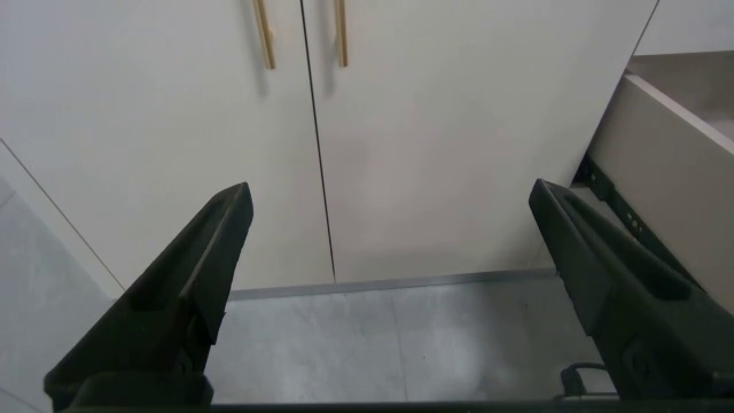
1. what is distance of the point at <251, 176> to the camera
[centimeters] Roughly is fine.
Approx. 54 cm.
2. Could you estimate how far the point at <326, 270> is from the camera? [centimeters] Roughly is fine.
Approx. 71 cm.
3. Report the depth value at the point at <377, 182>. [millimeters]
Approx. 572 mm.
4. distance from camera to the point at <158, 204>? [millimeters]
Approx. 558 mm.
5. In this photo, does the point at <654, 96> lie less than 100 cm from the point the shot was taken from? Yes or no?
Yes.
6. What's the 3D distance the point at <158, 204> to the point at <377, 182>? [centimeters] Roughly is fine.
Approx. 33 cm.
